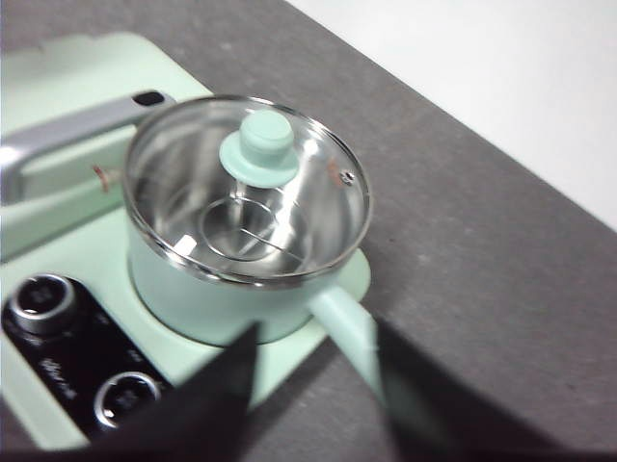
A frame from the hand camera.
Question: Is the target, the mint-green knob, left or right of where the fingers are? Reply in plain English.
Answer: Left, no doubt.

Question: depth from camera for the mint-green knob
Reply in plain English.
Answer: That's 9.7 in.

Question: Using the camera on my hand, how far up or down is the mint-green knob from where I point? Reply in plain English.
Answer: Target offset 0.9 in up.

